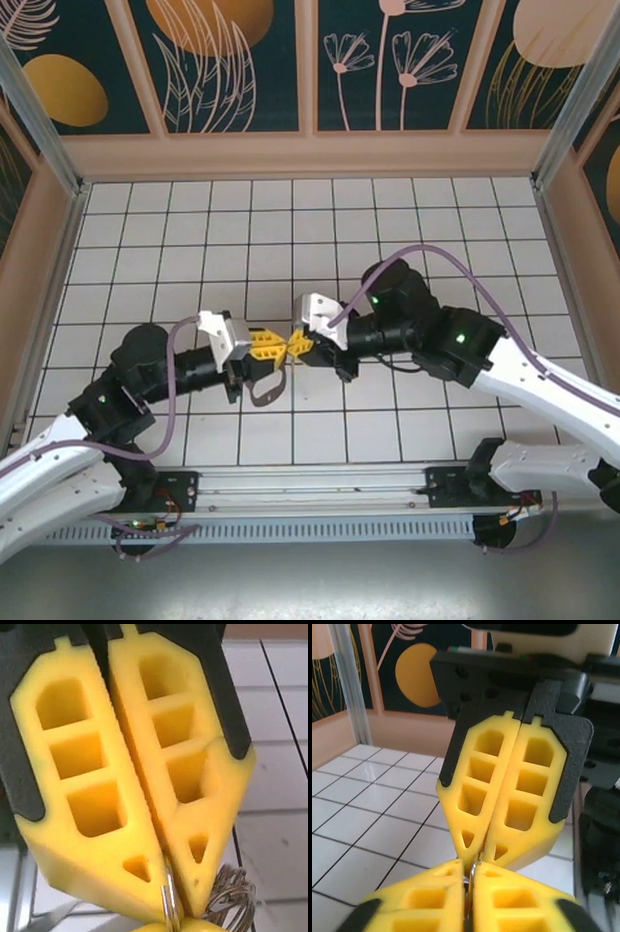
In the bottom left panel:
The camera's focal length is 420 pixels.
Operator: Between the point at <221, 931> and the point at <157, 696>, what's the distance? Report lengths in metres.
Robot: 0.056 metres
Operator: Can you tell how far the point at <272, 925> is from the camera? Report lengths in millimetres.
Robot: 369 millimetres
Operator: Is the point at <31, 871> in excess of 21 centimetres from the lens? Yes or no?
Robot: yes
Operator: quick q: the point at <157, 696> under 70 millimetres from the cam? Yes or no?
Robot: no
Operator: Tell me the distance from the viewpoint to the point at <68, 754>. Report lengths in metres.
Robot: 0.089 metres
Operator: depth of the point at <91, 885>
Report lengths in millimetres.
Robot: 86 millimetres
